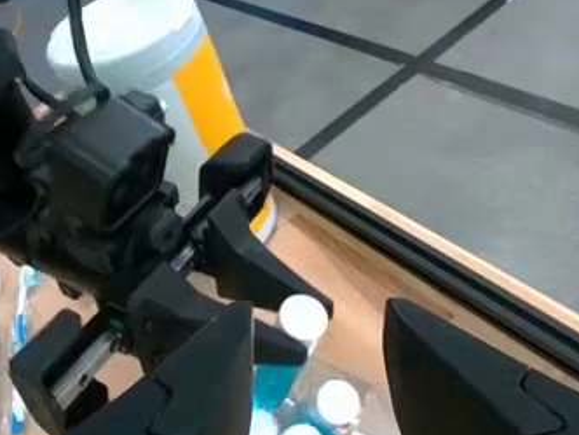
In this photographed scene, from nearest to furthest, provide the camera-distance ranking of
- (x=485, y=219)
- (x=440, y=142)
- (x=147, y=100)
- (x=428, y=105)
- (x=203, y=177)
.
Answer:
1. (x=147, y=100)
2. (x=203, y=177)
3. (x=485, y=219)
4. (x=440, y=142)
5. (x=428, y=105)

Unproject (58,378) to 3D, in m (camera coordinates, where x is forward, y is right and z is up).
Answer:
(0.224, -0.093, -0.065)

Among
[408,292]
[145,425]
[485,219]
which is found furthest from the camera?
[485,219]

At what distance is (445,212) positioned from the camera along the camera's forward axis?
1.56 meters

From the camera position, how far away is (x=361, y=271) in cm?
45.2

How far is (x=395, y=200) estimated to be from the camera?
1638mm

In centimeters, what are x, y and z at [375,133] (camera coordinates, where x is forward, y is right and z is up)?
(185.3, 27.8, 26.9)

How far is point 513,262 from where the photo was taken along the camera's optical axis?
55.31 inches

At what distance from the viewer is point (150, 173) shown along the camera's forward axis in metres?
0.27

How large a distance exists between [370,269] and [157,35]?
23.3 cm

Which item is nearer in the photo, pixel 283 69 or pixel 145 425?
pixel 145 425

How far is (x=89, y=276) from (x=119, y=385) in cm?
19.9

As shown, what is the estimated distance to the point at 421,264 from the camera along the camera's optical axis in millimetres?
423

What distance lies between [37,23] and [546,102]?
108.50 inches

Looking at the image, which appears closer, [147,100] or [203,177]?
[147,100]

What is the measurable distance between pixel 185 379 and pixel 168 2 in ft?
1.14

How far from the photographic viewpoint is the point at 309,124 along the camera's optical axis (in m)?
1.97

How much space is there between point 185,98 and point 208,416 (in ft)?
1.10

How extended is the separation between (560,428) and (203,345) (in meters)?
0.05

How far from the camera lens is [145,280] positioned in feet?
0.80

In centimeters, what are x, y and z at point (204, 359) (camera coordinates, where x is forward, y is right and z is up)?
(7.9, -1.2, -2.0)

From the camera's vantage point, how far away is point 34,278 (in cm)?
54.0

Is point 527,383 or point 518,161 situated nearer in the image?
point 527,383
